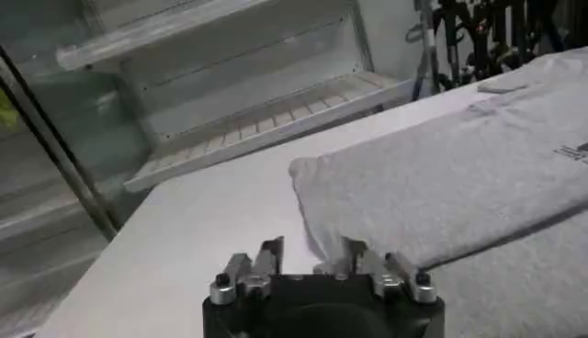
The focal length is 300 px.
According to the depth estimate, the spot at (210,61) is 114 centimetres from the camera.
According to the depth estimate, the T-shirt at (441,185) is 31 centimetres from the camera.
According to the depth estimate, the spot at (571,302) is 17 centimetres from the camera.
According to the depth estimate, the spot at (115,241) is 42 centimetres from the camera.
